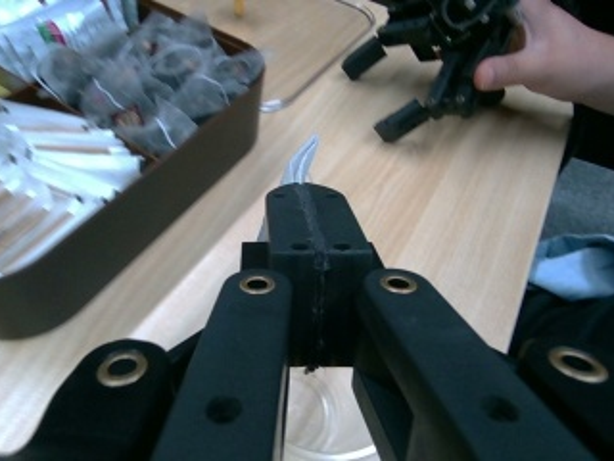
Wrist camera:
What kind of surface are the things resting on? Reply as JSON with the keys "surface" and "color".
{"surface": "wooden table", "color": "light brown"}
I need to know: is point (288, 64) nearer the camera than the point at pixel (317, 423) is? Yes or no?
No.
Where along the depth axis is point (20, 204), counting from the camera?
20.7 centimetres.
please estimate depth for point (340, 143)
35.8 centimetres.
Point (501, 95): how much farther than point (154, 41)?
11.0 centimetres.
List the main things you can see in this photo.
There is a black gripper, a brown box of tea bags and white packets, a clear round object, a second black device, and a person's hand over a wooden table.
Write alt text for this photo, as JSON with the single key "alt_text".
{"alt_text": "A black gripper with closed jaws above a wooden table, with a box of tea bags and packets on the left and a hand by another black device at the top right."}
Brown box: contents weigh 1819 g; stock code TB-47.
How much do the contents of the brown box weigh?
The contents of the brown box weigh 1819 g.
